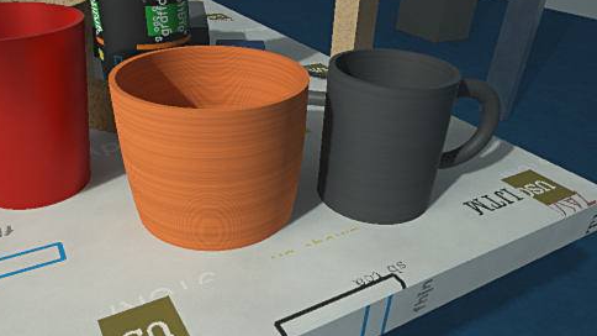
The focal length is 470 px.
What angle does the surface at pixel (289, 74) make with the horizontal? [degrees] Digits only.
90

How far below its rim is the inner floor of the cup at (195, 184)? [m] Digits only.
0.067

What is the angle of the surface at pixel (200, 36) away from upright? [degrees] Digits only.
0

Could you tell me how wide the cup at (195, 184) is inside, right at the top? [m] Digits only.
0.088

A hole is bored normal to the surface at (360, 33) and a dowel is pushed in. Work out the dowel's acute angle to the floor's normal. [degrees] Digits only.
89

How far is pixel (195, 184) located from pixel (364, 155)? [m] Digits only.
0.086

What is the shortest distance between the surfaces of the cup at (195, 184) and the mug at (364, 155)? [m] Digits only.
0.012

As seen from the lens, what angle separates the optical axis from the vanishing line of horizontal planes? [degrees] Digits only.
29

